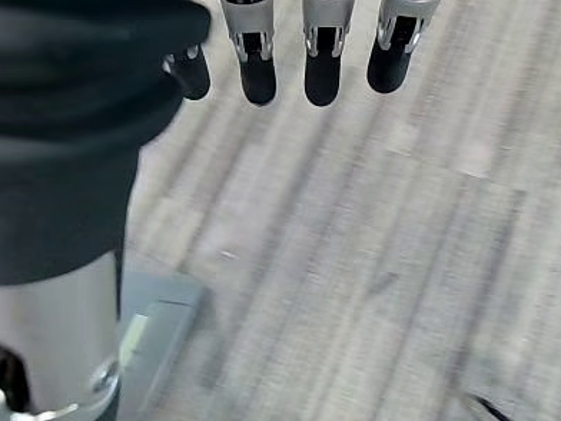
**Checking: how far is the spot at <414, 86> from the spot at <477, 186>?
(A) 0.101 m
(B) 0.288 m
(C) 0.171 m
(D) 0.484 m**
C

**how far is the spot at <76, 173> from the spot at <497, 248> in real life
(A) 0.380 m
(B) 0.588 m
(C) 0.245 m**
B

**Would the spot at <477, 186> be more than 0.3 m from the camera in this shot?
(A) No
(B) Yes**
B

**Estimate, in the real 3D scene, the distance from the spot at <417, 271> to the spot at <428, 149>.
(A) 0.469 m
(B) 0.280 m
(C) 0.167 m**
C

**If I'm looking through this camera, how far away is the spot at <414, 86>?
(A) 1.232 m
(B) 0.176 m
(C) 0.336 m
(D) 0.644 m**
D

